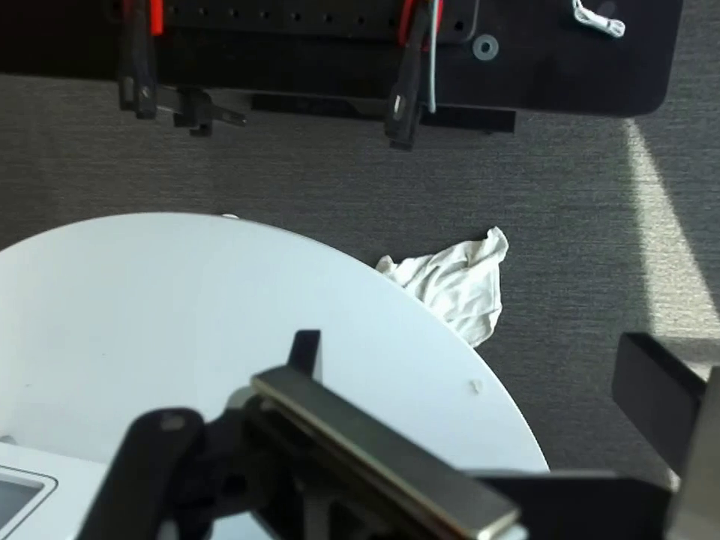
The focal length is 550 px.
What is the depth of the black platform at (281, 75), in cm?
46.4
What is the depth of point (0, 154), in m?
1.523
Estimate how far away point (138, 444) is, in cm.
9.5
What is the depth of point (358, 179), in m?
1.387
